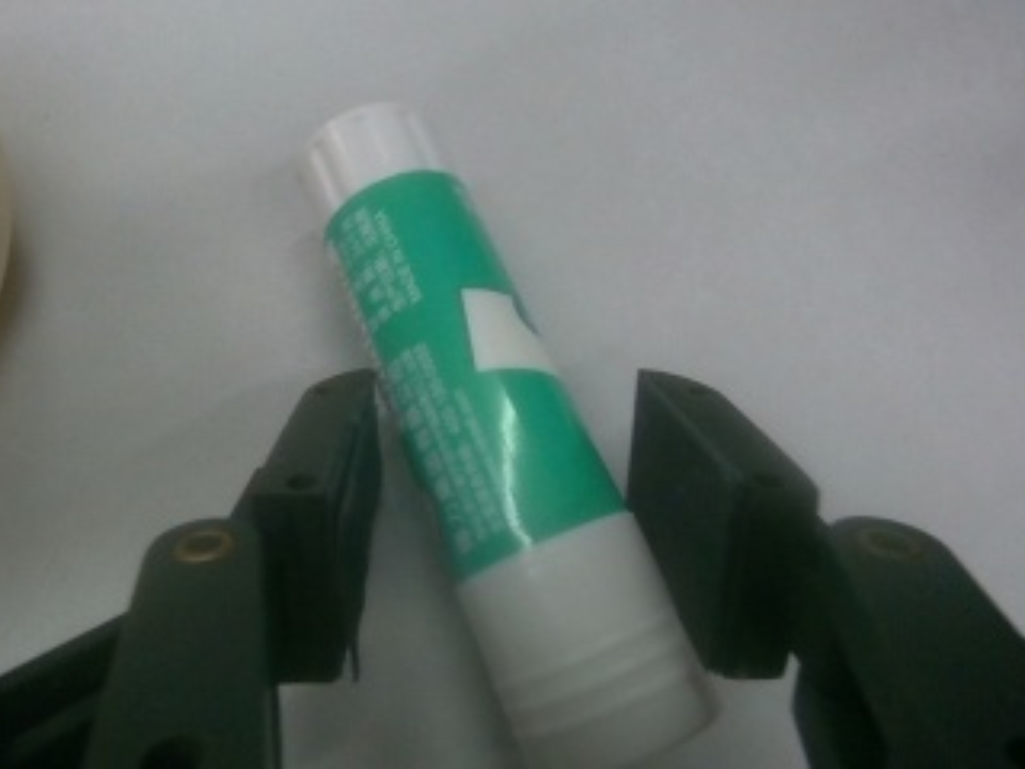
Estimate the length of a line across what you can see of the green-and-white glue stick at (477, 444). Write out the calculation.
True size: about 2.3 cm
Endpoints: (414, 473), (572, 403)
Size in the image = sqrt((572 - 414)^2 + (473 - 403)^2) = 173 px
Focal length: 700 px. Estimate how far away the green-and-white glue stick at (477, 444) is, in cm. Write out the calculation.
Distance = focal length * true size / size in the image = 700 * 2.3 / 173 = 9.3 cm
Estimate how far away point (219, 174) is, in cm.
13.0
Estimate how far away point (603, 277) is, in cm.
12.8
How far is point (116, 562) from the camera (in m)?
0.10
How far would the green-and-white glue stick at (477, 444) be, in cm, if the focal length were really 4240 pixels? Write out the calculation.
Distance = focal length * true size / size in the image = 4240 * 2.3 / 173 = 56.4 cm
